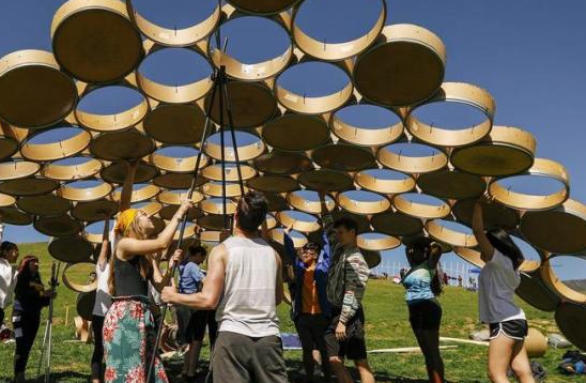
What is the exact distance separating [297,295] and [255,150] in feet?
8.92

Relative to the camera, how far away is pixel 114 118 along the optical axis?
6757 mm

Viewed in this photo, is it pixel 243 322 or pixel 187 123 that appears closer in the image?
pixel 243 322

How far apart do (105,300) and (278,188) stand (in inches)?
174

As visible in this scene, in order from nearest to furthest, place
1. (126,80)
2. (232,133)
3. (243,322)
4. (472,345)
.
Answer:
1. (243,322)
2. (232,133)
3. (126,80)
4. (472,345)

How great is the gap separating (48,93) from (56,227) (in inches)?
237

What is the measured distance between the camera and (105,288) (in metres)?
6.28

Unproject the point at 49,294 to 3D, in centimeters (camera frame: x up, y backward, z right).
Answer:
(-181, -805, -428)

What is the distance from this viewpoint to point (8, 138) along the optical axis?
5.66m

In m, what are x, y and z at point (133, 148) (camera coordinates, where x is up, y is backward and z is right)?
(0.67, -7.33, -2.46)

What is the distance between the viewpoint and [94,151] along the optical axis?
23.7 feet

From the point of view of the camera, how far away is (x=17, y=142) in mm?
5875

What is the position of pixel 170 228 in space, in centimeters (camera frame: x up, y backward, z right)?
(-32, -419, -107)

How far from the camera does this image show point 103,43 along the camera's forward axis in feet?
16.8

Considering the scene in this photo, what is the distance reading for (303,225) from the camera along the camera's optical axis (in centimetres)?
1237

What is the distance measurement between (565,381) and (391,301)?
75.9 ft

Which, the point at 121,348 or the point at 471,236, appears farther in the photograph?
the point at 471,236

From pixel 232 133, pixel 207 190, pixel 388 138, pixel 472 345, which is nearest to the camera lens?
pixel 232 133

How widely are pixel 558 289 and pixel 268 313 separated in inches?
271

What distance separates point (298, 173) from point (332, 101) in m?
2.25

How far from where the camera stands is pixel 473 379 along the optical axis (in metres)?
10.7

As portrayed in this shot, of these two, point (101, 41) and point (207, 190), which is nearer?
point (101, 41)

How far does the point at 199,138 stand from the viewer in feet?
24.2
